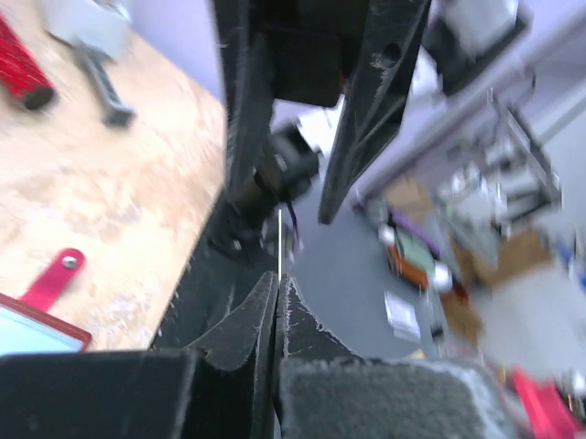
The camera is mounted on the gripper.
Q: Of point (345, 313) and point (59, 330), which is a longer way from the camera? Tell me briefly.
A: In this photo, of point (345, 313) and point (59, 330), the more distant one is point (345, 313).
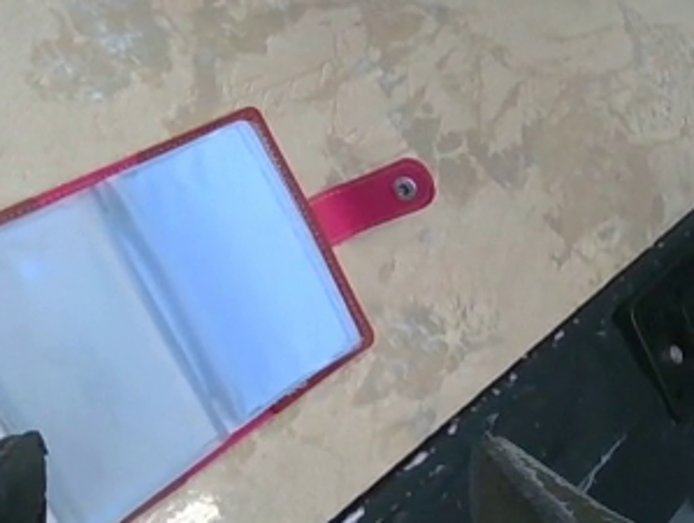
Q: Of point (168, 380) and point (367, 400), which is a longer way from the camera? Tell me briefly.
A: In this photo, of point (168, 380) and point (367, 400), the more distant one is point (367, 400).
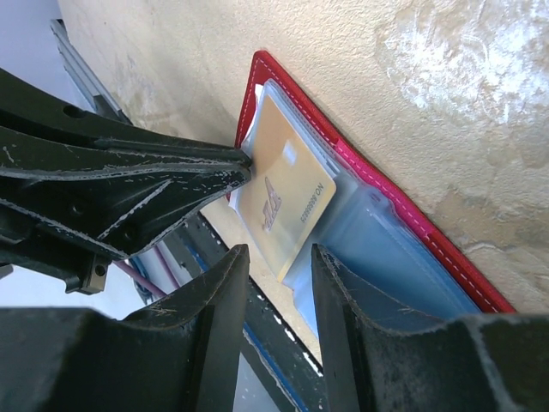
Q: Of point (220, 100) and point (48, 249), which is a longer way from the camera? Tell me briefly.
A: In this photo, of point (220, 100) and point (48, 249), the more distant one is point (220, 100).
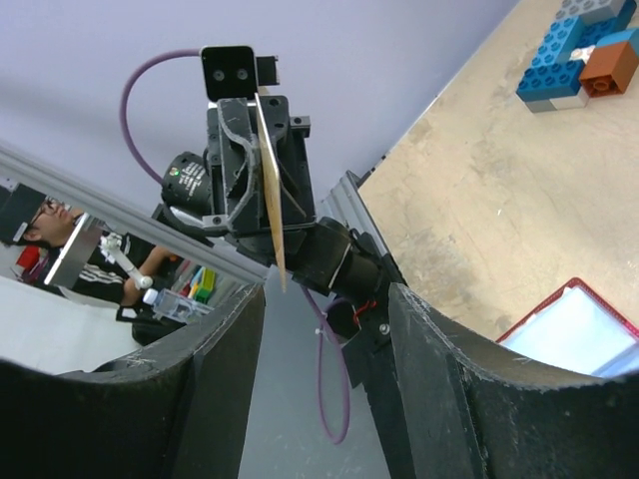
Q: Of point (35, 19) and point (75, 178), which is a longer way from the camera? Tell me briefly.
A: In this photo, of point (35, 19) and point (75, 178), the more distant one is point (75, 178).
